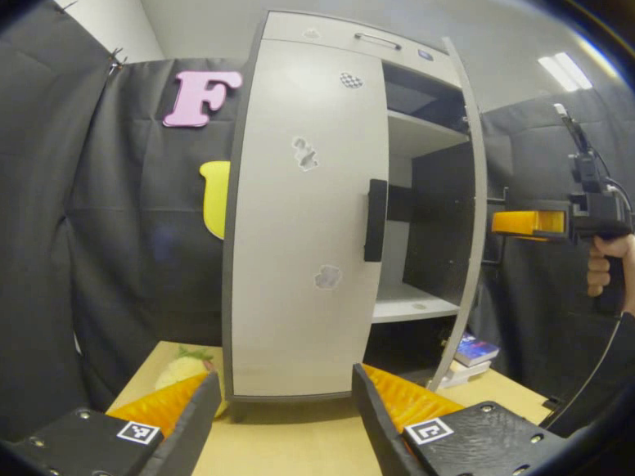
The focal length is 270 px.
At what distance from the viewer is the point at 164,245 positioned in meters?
0.77

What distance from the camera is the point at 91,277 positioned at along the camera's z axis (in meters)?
0.65

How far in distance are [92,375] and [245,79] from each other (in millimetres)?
1263

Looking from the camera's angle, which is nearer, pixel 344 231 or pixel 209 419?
pixel 209 419

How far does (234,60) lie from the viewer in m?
0.86

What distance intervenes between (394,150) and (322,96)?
0.34m

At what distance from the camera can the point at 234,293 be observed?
1.326ft

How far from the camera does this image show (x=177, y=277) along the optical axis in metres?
0.78

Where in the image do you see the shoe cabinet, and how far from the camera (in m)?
(303, 215), 0.418 m

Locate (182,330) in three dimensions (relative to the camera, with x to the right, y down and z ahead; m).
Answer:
(-0.478, 0.384, 0.799)

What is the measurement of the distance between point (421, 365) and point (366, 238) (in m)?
0.43

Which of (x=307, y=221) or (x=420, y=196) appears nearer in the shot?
(x=307, y=221)

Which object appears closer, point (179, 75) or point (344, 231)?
point (344, 231)

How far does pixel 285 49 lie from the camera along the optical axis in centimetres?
38.6

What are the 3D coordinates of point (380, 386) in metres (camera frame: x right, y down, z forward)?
(0.037, 0.089, 0.117)

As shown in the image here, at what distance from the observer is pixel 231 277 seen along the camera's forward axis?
1.317ft

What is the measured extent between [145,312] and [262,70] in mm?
913

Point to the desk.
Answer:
(288,468)

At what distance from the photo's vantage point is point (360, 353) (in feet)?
1.55
